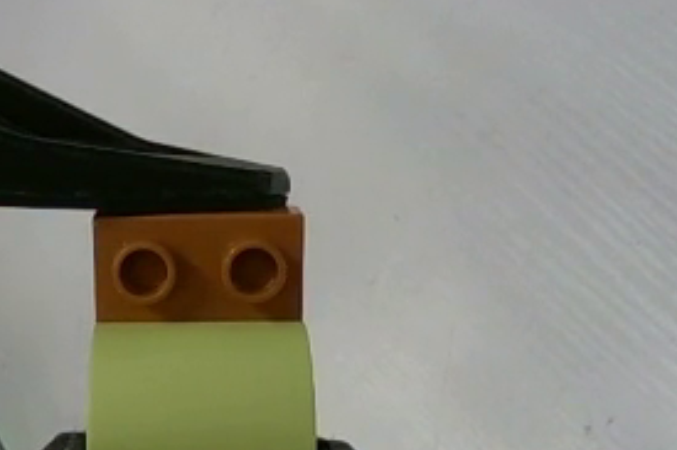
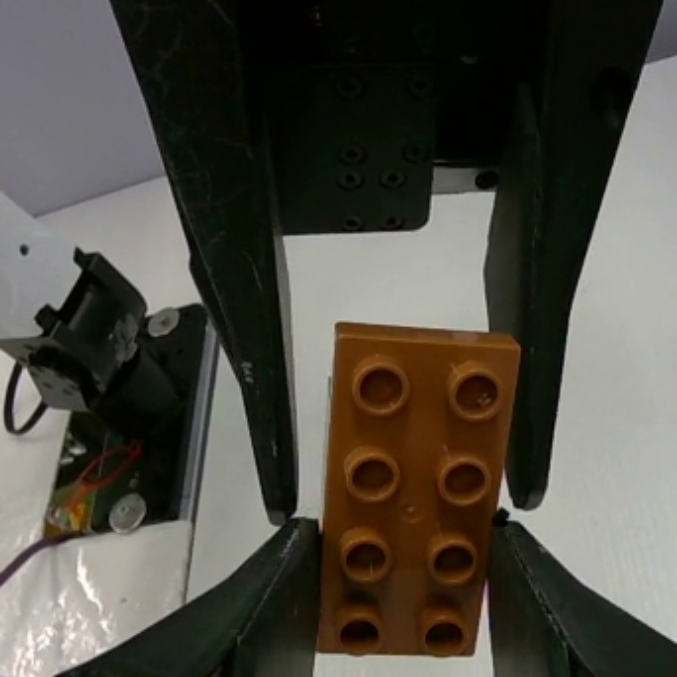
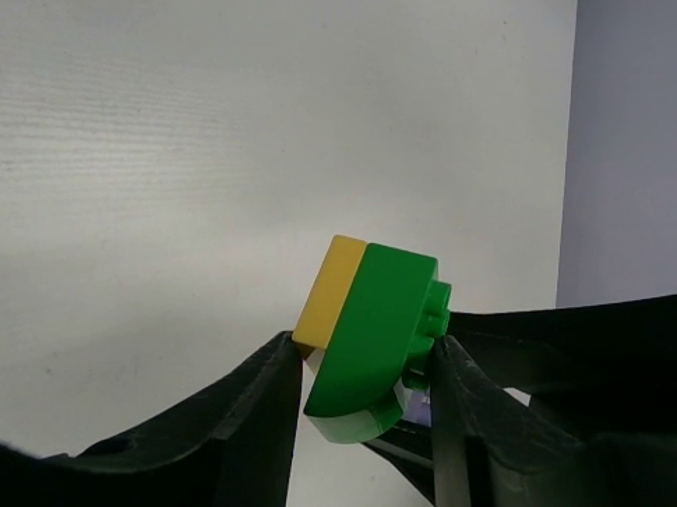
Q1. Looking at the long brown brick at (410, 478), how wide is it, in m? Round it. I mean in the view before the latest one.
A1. 0.03 metres

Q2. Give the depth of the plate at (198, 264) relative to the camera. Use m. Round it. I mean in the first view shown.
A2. 0.14 metres

